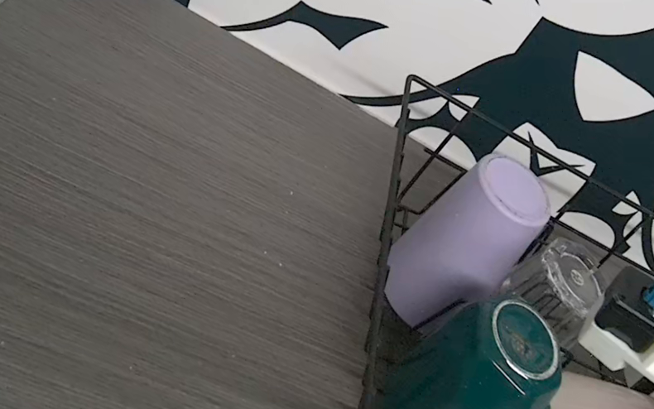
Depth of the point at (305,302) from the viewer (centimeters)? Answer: Maybe 44.2 cm.
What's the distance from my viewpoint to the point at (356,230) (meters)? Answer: Maybe 0.511 m.
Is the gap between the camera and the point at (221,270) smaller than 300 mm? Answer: no
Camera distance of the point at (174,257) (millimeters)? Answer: Around 418 mm.
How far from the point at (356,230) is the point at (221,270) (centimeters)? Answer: My estimate is 13.8 cm.
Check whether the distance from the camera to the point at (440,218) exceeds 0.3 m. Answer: yes
